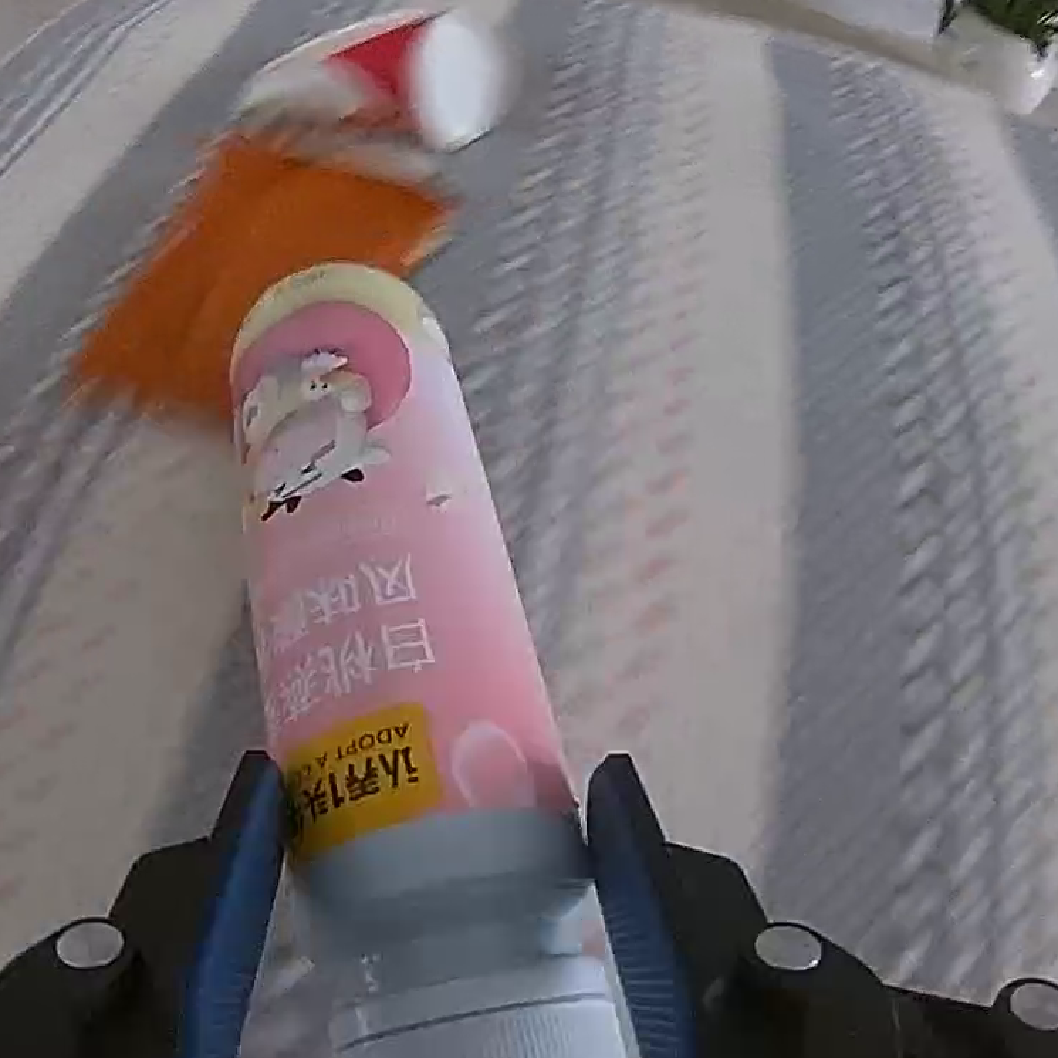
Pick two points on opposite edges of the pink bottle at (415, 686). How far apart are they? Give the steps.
Physical size ~ 3.9 cm
Edge pixels: (268, 716), (536, 662)
Size in the image = sqrt((536 - 268)**2 + (716 - 662)**2) = 273 px
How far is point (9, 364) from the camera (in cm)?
23.9
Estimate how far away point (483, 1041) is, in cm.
9.7
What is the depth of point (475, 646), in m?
0.121
